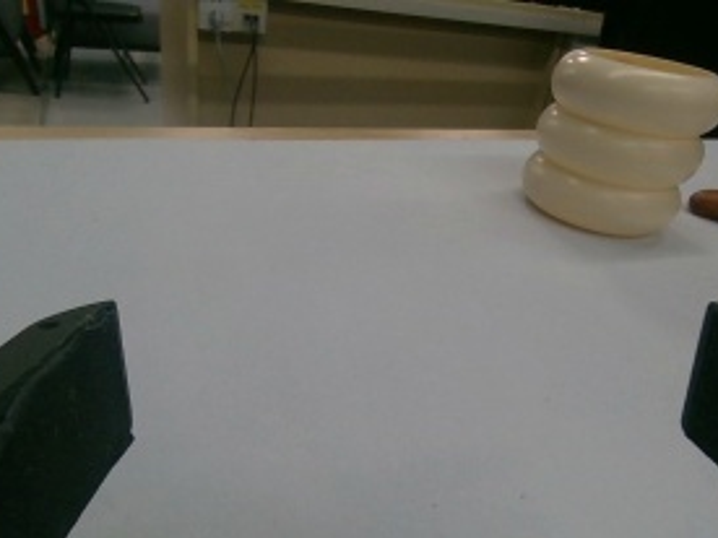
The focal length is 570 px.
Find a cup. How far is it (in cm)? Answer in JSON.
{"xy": [630, 115], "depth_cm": 32.3}
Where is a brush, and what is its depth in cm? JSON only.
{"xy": [716, 204], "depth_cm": 41.3}
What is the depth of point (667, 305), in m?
0.294
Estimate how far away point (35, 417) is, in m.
0.065
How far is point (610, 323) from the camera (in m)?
0.271
